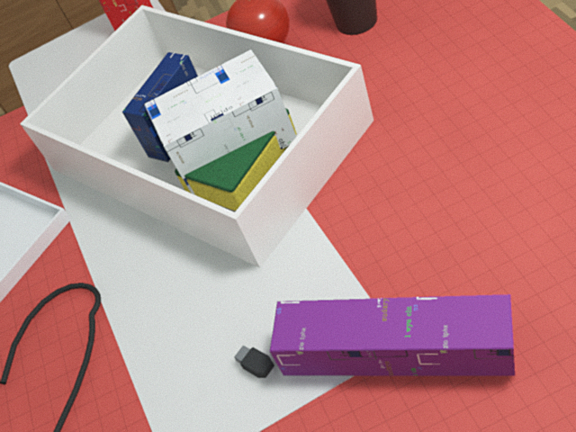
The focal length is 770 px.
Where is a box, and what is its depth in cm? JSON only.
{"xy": [220, 113], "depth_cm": 72.4}
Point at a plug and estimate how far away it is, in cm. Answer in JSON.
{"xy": [254, 362], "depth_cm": 63.8}
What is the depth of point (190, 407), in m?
0.641
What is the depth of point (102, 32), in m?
1.009
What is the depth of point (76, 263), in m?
0.773
